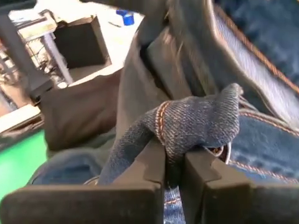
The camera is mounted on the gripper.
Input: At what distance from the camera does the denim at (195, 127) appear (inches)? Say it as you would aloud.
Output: three inches
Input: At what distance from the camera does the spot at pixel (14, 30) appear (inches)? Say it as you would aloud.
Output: eighteen inches
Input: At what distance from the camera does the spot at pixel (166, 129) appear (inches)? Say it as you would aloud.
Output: three inches
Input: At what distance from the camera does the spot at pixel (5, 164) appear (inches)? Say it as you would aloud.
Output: twenty-two inches
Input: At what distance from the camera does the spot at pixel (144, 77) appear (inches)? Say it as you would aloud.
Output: seven inches
